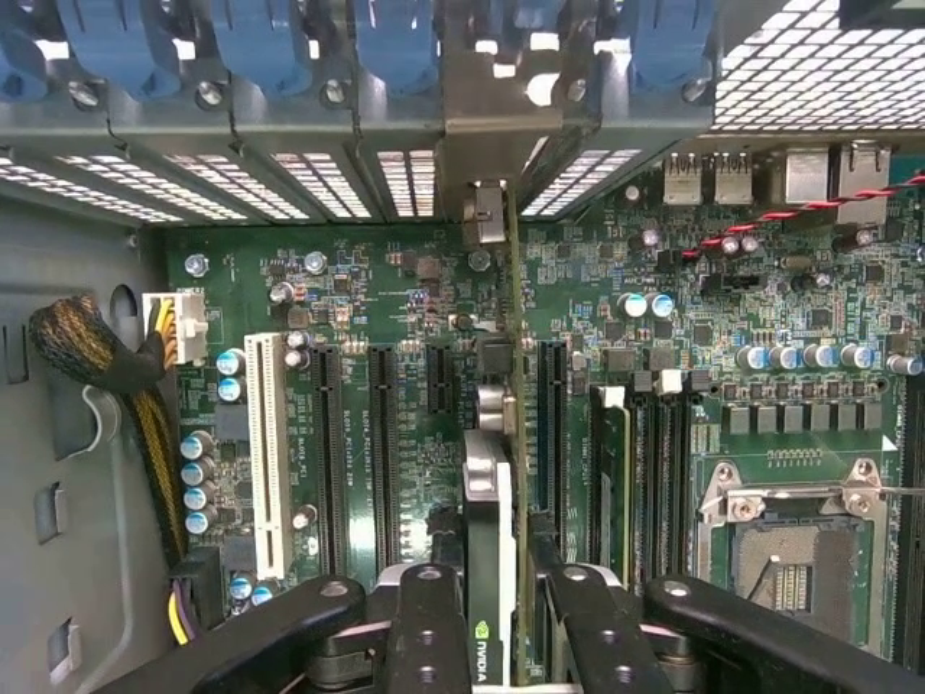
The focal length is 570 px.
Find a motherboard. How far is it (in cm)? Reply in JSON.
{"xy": [711, 411], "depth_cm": 21.5}
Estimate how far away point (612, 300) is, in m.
0.210
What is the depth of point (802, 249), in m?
0.212
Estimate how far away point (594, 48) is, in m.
0.096
